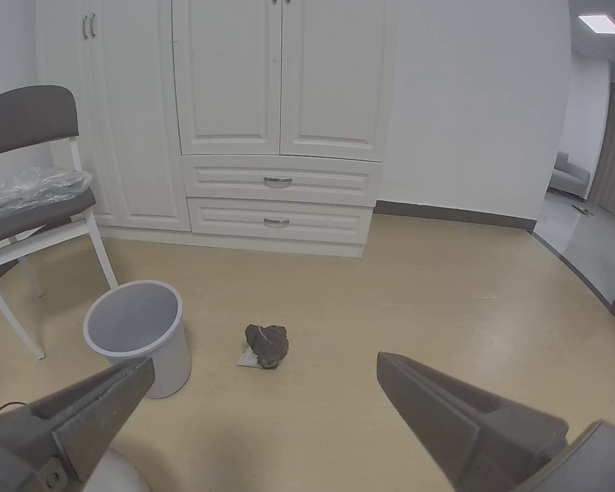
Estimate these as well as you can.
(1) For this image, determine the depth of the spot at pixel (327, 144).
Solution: Roughly 85.7 cm.
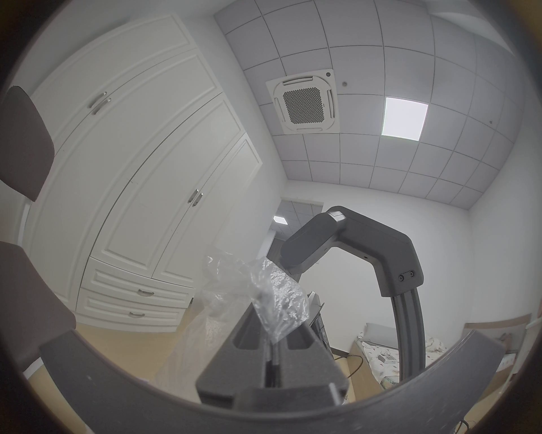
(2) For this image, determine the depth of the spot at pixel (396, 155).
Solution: Roughly 165.2 cm.
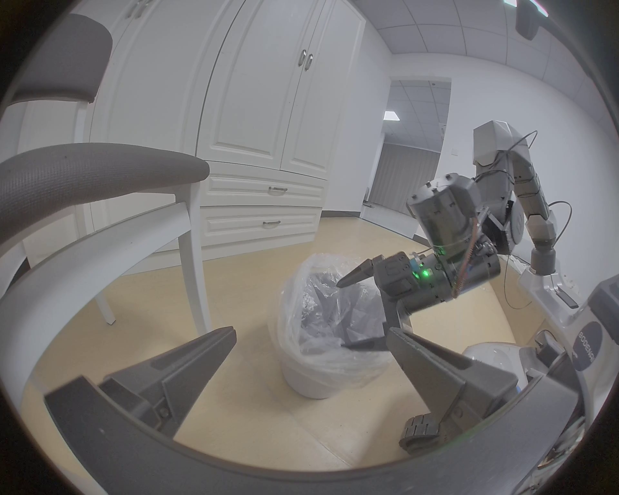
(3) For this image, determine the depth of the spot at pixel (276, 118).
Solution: Roughly 63.4 cm.
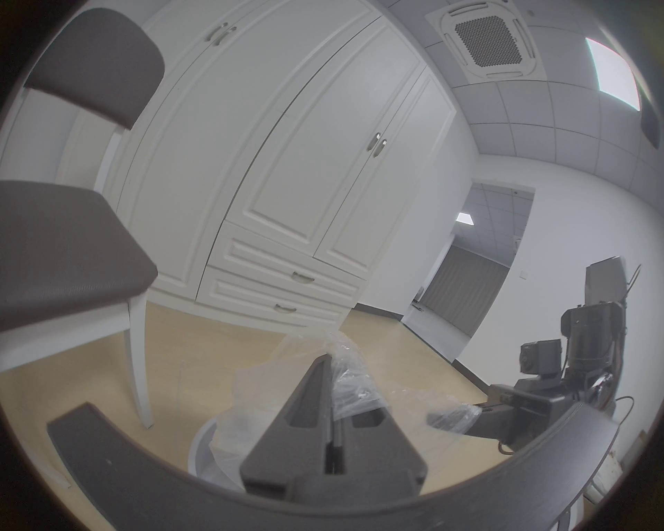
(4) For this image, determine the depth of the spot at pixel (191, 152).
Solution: Roughly 42.6 cm.
